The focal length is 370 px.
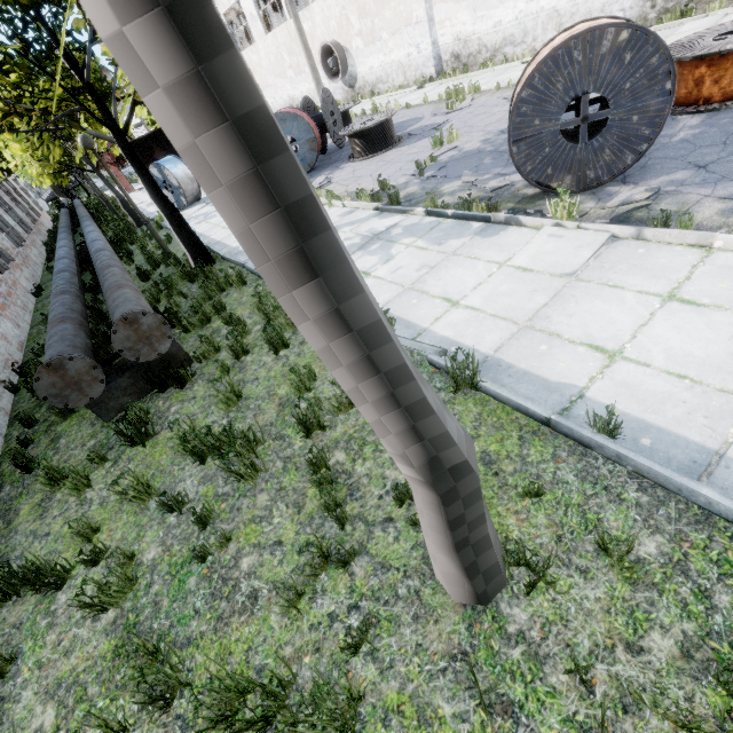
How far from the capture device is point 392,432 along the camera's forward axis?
1.50m

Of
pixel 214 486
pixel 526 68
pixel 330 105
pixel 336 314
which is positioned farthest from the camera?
pixel 330 105

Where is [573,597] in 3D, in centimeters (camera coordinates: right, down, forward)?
(132, 147, 233)

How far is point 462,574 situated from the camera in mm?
2326

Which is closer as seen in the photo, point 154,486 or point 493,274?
point 154,486

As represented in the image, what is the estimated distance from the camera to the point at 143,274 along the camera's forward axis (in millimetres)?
10477

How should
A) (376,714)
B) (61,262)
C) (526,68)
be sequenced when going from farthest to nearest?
(61,262), (526,68), (376,714)

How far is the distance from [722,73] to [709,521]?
26.8ft

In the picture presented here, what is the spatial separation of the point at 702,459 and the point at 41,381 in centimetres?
683

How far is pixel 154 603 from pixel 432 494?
3044 mm

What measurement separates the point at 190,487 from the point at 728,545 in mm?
4630

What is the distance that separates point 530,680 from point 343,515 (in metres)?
1.63

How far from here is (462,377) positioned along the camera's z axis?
12.5ft

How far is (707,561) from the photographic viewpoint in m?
2.24

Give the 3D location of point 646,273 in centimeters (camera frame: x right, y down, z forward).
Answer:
(319, -106, 418)

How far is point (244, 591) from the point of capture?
3.07 m

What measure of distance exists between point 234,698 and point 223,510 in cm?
159

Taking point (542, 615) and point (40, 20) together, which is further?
point (40, 20)

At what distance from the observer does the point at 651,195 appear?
5113 mm

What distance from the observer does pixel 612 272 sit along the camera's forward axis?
4383 millimetres

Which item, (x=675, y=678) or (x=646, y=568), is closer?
(x=675, y=678)

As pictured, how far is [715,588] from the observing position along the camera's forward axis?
2148 millimetres

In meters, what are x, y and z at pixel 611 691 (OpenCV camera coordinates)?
(1.33, 1.77, 2.00)
